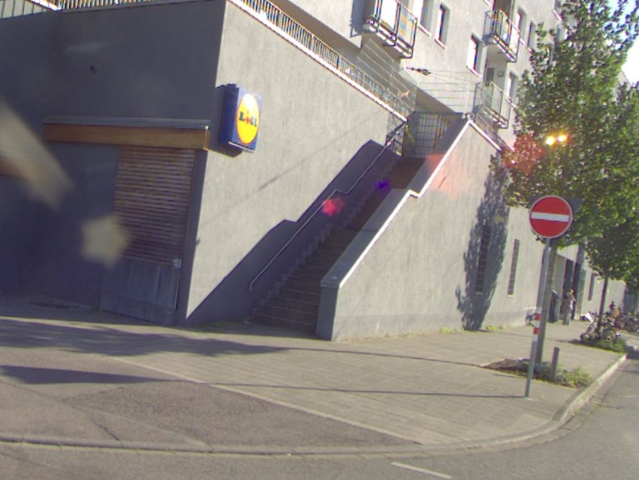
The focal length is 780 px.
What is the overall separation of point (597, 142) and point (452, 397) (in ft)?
21.1

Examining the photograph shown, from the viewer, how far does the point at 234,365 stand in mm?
10425

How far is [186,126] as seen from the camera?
13.3m

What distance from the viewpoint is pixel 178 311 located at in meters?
13.1

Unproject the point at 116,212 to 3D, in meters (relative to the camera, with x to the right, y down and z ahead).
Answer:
(-3.71, -0.49, 13.90)

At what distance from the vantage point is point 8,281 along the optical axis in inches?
571

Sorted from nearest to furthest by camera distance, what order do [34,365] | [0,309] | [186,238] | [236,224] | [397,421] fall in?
[34,365] < [397,421] < [0,309] < [186,238] < [236,224]

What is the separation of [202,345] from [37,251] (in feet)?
17.1

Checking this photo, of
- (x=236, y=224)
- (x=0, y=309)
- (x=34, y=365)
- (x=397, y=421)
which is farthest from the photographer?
(x=236, y=224)

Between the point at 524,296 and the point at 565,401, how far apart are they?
2181 centimetres

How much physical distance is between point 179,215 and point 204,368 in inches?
158

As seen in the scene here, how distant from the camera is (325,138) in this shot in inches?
691

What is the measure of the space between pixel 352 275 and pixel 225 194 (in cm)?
295

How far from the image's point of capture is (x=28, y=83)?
567 inches

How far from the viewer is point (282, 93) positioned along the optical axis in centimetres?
1537

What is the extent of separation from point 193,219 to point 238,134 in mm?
1618

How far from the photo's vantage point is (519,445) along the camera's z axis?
8.97 metres

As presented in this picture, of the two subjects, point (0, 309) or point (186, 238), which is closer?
point (0, 309)

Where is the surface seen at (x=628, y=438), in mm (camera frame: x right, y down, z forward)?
(3836, 2417, 10569)

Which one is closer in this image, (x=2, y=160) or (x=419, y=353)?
(x=2, y=160)

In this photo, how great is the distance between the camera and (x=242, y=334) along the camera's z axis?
44.0ft

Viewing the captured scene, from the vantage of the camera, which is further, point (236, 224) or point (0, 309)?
point (236, 224)

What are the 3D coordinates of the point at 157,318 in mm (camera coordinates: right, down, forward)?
(-2809, 1313, 13261)
